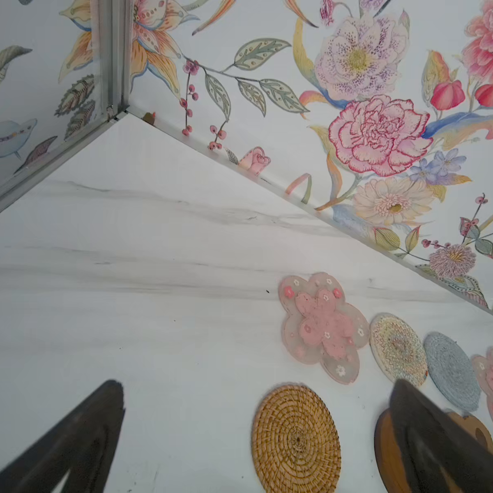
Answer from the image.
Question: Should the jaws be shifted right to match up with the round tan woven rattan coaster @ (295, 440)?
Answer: yes

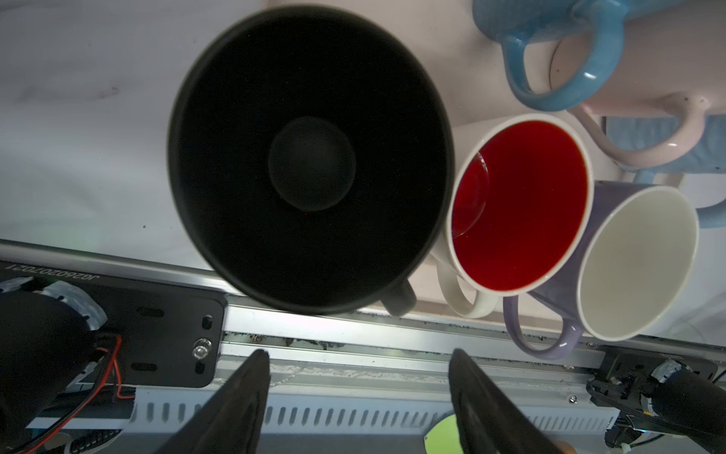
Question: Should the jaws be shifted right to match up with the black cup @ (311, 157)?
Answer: no

